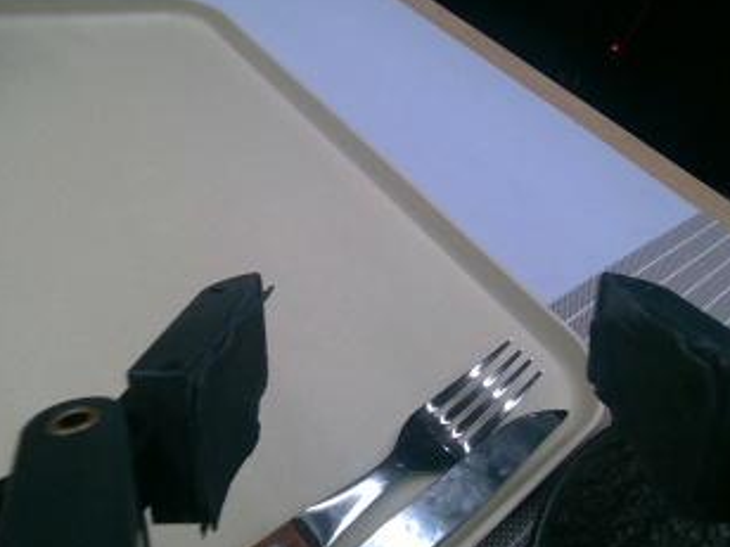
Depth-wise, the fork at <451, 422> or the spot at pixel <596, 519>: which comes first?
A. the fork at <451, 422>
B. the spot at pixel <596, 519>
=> B. the spot at pixel <596, 519>
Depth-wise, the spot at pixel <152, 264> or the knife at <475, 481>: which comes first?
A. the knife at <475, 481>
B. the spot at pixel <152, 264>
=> A. the knife at <475, 481>
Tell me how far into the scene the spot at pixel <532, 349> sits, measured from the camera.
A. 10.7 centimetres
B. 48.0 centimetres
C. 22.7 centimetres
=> C. 22.7 centimetres
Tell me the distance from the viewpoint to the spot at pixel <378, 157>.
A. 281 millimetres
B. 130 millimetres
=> A. 281 millimetres
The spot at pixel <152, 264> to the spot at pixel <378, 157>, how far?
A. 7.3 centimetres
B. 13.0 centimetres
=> B. 13.0 centimetres
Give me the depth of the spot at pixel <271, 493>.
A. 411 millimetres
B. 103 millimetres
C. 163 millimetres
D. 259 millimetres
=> C. 163 millimetres
